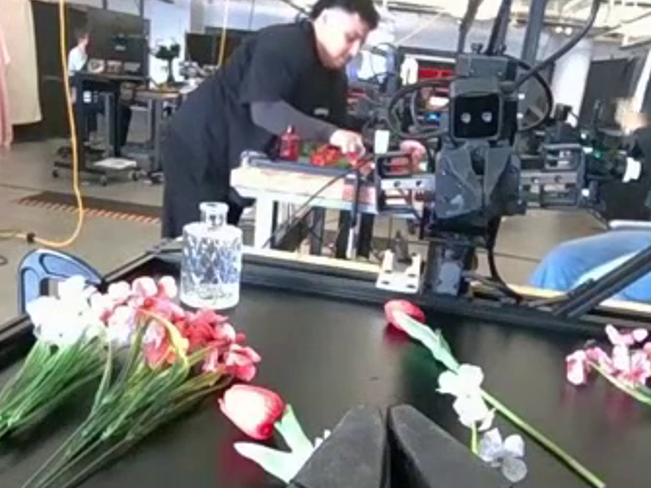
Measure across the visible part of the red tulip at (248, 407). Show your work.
Real span ≈ 4.3 cm
Edge pixels: (224, 395), (276, 421)
Span in pixels = √((276 - 224)² + (421 - 395)²) = 58 px
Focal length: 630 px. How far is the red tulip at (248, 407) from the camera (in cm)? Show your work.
Distance from the camera = focal length · real span / span in pixels = 630 · 4.3 / 58 = 46.7 cm
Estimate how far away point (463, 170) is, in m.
0.557
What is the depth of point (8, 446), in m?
0.405
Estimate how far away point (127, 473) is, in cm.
39.1
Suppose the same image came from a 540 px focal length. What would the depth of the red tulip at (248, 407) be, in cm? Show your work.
Distance from the camera = focal length · real span / span in pixels = 540 · 4.3 / 58 = 40.0 cm
